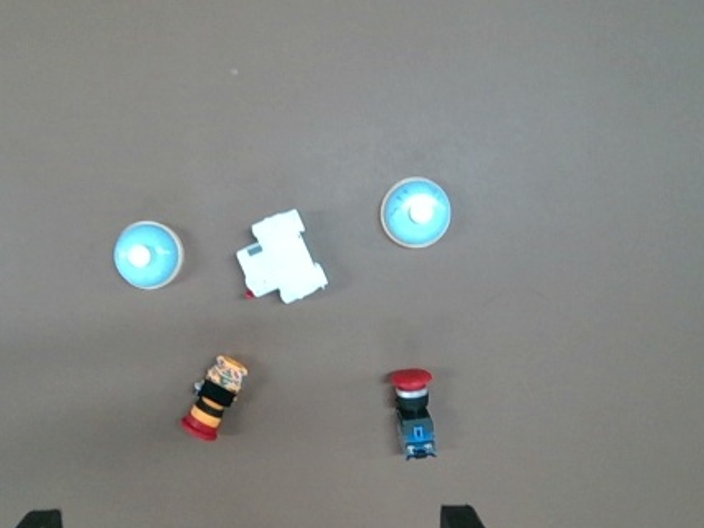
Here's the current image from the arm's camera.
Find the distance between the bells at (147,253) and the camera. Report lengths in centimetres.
56.2

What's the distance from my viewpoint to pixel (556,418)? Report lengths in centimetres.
63.0

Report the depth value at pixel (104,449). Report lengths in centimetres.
60.6

